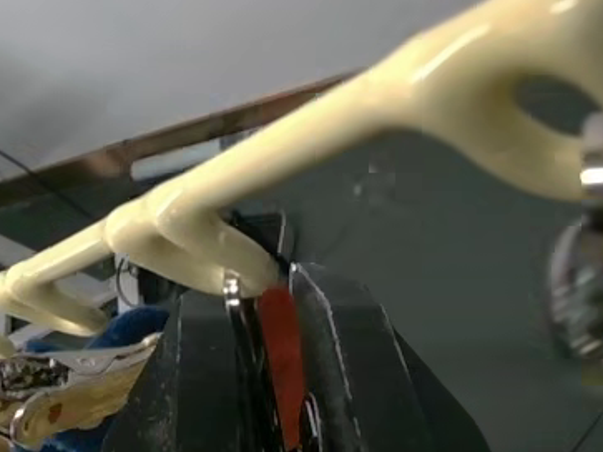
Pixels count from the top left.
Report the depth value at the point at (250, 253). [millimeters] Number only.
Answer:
88
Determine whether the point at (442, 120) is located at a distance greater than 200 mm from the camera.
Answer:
no
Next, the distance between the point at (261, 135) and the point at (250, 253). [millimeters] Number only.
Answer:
16
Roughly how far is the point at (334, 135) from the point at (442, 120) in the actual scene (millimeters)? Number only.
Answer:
12
